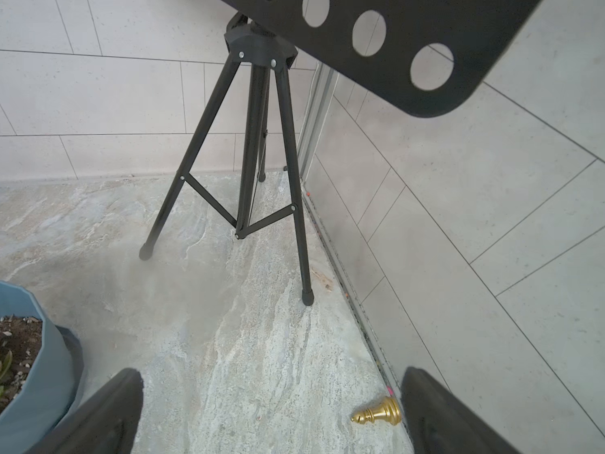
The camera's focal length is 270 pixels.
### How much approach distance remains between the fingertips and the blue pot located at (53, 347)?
112mm

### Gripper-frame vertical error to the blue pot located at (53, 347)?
down by 116mm

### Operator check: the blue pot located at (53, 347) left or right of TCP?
left

